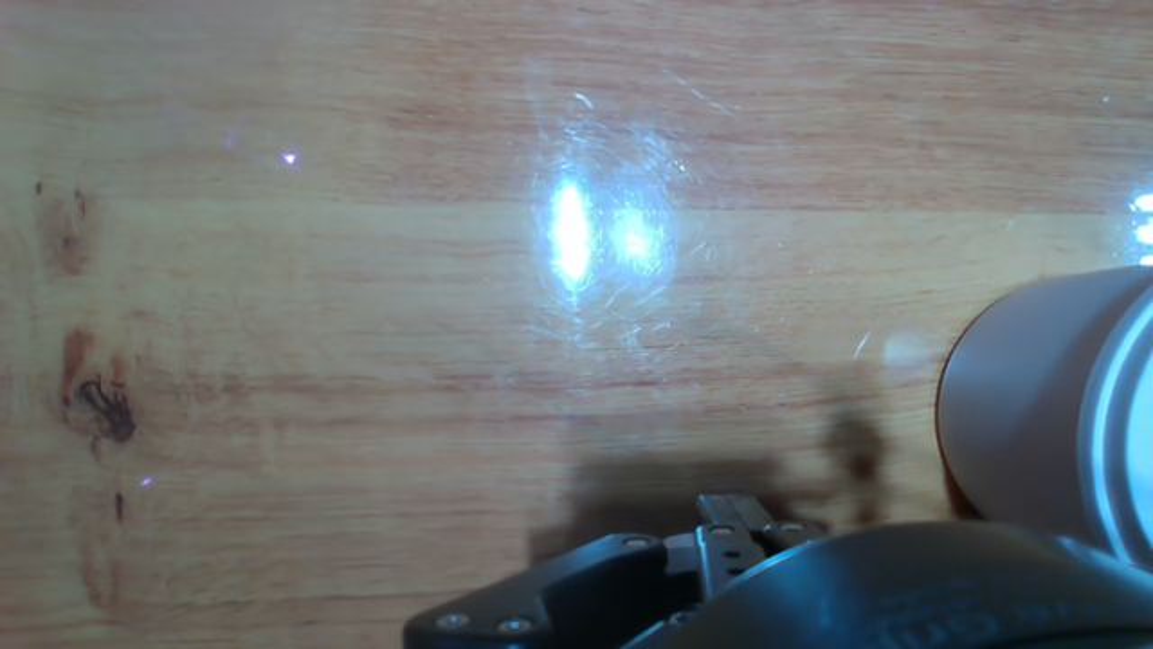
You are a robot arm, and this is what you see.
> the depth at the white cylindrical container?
roughly 295 millimeters
